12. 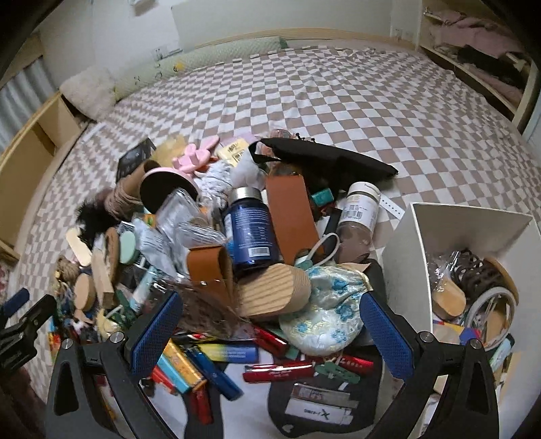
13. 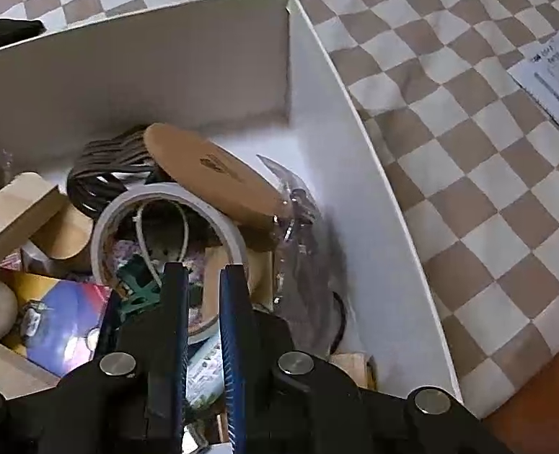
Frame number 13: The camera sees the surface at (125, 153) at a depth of 25.9 cm.
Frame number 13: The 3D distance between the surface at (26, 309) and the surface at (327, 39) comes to 31.6 cm.
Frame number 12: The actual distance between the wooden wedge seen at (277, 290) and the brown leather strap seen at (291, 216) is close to 8.5 cm.
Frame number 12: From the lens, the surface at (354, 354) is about 19.6 cm away.
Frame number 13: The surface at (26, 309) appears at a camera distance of 21.3 cm.
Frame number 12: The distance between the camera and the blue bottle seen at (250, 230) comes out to 20.4 cm.
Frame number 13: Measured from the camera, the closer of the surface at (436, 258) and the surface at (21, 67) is the surface at (21, 67).
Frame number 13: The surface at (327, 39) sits 36.3 cm from the camera.
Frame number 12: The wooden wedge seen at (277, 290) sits 17.6 cm from the camera.
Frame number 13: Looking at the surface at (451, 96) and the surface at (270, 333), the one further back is the surface at (451, 96).
